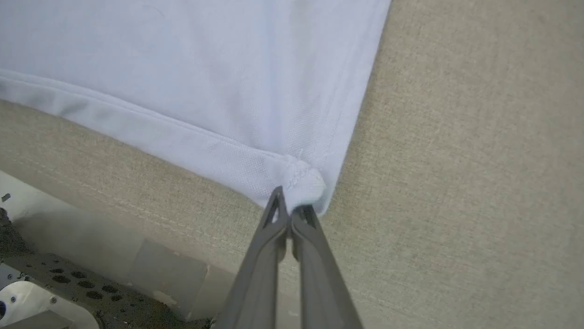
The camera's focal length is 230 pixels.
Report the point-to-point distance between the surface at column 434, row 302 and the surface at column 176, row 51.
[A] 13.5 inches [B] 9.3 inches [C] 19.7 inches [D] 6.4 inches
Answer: B
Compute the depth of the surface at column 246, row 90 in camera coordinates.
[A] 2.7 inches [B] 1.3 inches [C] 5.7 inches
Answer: C
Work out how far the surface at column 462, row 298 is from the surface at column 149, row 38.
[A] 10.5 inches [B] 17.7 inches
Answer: A
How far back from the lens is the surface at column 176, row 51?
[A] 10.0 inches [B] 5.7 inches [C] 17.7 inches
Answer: B
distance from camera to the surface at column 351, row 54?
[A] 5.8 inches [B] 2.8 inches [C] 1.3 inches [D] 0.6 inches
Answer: A
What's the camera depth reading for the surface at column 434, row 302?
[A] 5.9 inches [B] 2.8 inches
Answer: A
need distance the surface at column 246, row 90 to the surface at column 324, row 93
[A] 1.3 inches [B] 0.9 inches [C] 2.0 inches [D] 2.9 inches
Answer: C
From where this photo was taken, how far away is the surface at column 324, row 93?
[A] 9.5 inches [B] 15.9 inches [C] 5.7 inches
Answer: C
